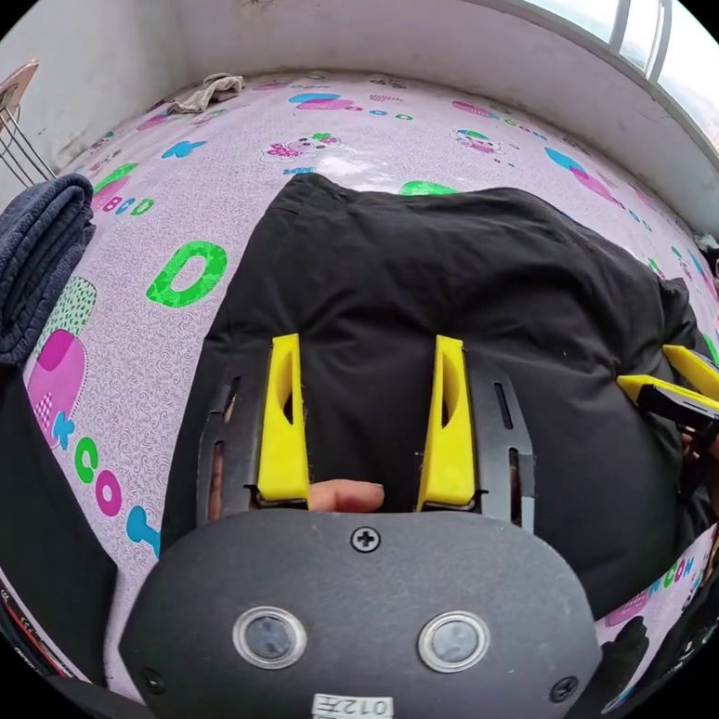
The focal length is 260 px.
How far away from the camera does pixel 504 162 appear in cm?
35.6

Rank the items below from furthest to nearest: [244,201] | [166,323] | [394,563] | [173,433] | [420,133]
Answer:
[420,133] > [244,201] > [166,323] > [173,433] > [394,563]

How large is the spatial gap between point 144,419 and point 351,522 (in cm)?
19.7

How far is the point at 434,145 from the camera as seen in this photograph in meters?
0.355

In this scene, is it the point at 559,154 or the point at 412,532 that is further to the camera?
the point at 559,154

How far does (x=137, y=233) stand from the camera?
0.249m

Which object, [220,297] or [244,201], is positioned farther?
[244,201]

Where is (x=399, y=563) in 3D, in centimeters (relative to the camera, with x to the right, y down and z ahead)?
(1.0, 4.9, 5.1)

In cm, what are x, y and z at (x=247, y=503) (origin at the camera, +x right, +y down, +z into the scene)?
(-3.3, 4.4, 6.8)

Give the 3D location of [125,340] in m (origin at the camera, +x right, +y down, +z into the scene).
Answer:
(-0.225, -0.014, 0.191)

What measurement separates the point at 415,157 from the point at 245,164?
0.266 metres

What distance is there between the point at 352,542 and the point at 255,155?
479mm

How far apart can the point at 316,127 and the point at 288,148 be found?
0.355 feet

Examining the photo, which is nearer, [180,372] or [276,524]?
[276,524]

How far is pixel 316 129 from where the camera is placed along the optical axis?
0.362 meters

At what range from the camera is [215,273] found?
21.9 cm

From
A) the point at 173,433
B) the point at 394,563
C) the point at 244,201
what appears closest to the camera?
the point at 394,563

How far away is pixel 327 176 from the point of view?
0.291 meters

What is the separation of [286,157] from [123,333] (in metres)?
0.331

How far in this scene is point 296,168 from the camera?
11.76 inches

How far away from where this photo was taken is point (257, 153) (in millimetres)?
320

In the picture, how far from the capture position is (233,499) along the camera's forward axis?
0.227 feet

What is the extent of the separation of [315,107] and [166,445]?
710mm
